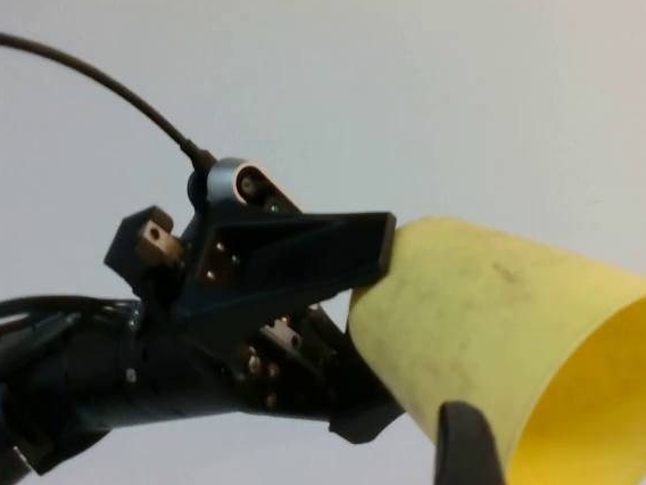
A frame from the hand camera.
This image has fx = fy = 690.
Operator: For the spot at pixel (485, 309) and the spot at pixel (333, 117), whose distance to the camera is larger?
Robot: the spot at pixel (333, 117)
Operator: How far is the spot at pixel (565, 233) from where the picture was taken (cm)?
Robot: 60.5cm
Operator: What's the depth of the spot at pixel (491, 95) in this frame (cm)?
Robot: 60.6cm
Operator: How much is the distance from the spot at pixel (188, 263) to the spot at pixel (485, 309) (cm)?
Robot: 10.8cm
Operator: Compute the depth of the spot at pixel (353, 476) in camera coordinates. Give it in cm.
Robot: 60.1cm
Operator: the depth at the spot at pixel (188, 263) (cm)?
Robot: 23.9cm
